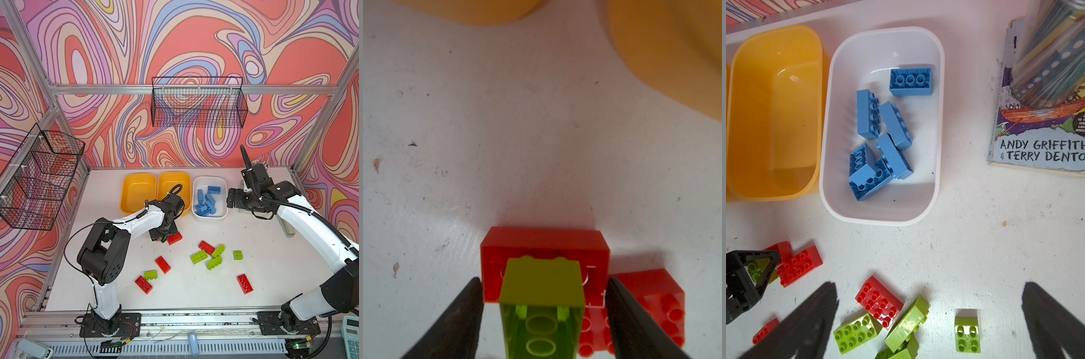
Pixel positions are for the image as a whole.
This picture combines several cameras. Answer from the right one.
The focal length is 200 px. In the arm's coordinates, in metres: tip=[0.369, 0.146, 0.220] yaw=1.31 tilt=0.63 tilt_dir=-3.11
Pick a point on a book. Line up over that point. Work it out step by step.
Book: pixel (1052, 146)
Going straight down, the gripper lands at: (954, 235)
Gap right in the picture ≈ 0.130 m
Gap up in the picture ≈ 0.110 m
Picture right, in the arm's axes = (cos(yaw), sin(yaw)) = (cos(1.31), sin(1.31)) = (0.258, 0.966)
Picture up, in the arm's axes = (-sin(yaw), cos(yaw)) = (-0.966, 0.258)
Move = gap right * picture right + gap up * picture up = 0.130 * (0.258, 0.966) + 0.110 * (-0.966, 0.258) = (-0.073, 0.154) m
Goal = tip + move = (0.369, 0.146) + (-0.073, 0.154) = (0.296, 0.300) m
Length of the move = sqrt((-0.073)^2 + 0.154^2) = 0.170 m
Already lined up (within 0.02 m)? 0.170 >= 0.02, so no
